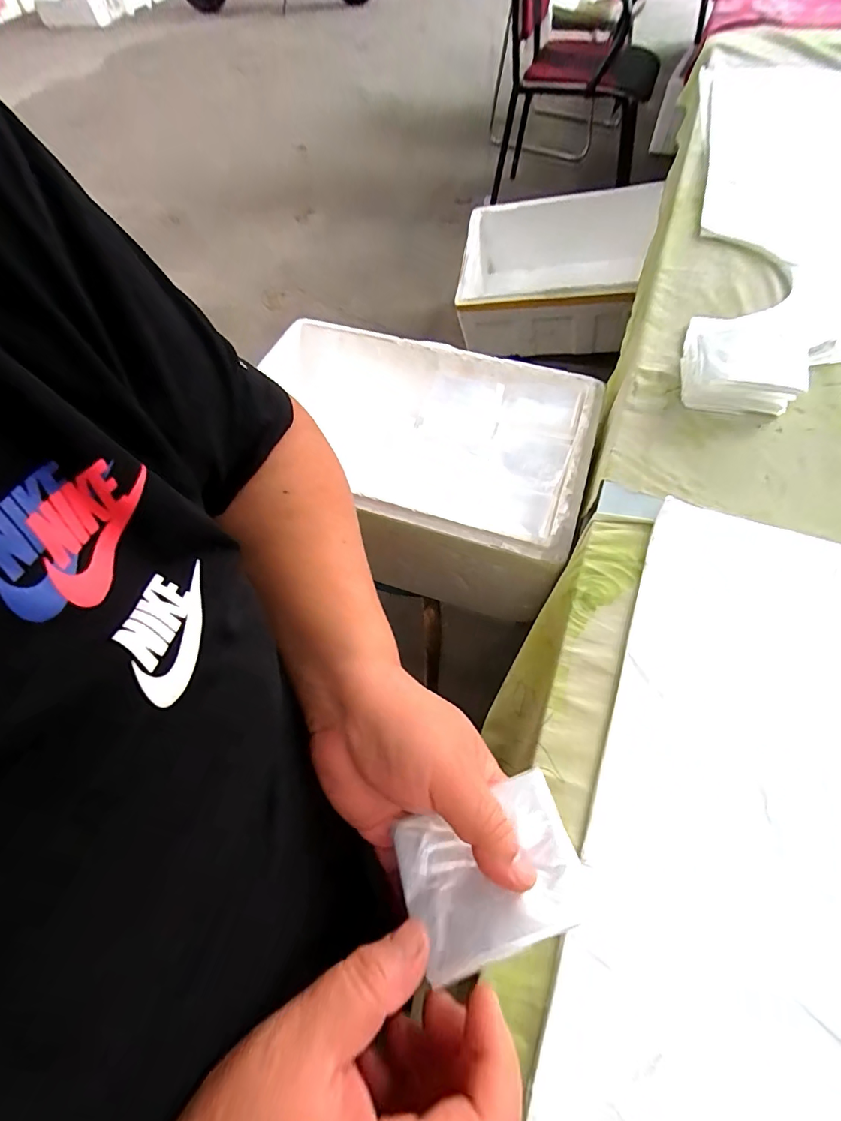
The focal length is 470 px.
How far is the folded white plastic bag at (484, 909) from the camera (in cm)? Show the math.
Endpoints: (407, 911), (573, 846)
True span ~ 8.5 cm
Span in pixels = sqrt((573 - 407)**2 + (911 - 846)**2) = 178 px
Depth = focal length * true span / span in pixels = 470 * 8.5 / 178 = 22.4 cm
